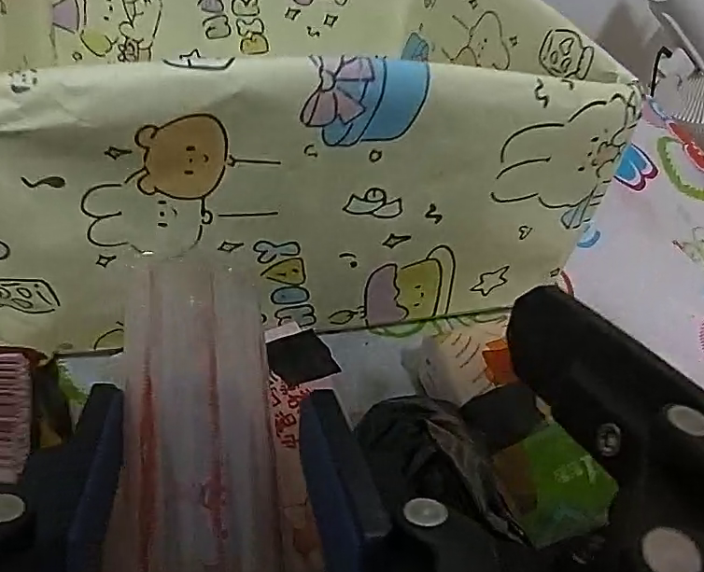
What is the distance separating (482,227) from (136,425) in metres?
0.106

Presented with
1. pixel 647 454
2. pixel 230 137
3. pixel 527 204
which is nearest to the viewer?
pixel 647 454

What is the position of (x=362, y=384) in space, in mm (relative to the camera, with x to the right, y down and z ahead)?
(4, 31, 181)

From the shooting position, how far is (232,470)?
0.114 meters

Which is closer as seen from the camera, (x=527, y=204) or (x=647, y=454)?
(x=647, y=454)

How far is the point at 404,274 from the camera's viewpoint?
0.170 meters

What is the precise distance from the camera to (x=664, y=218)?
288 mm

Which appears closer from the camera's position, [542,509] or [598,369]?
[598,369]

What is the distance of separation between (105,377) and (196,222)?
0.066 m

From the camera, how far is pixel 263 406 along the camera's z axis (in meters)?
0.126

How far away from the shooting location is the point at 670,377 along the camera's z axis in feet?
0.262

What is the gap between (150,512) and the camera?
4.11 inches

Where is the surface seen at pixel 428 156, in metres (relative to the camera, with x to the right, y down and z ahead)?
(0.019, -0.030, 0.135)

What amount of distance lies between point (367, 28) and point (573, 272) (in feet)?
0.479

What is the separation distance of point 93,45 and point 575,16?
2.448ft

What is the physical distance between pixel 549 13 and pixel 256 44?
5.24 inches

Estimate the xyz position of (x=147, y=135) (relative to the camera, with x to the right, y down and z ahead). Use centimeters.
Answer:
(-3.9, -2.9, 10.4)

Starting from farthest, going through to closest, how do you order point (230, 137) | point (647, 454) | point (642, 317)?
point (642, 317) → point (230, 137) → point (647, 454)

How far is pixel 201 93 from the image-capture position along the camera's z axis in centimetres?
10.2

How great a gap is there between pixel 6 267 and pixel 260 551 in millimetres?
86

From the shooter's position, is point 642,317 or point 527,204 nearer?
point 527,204

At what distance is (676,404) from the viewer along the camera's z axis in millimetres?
76

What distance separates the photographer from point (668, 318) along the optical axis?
0.778 feet
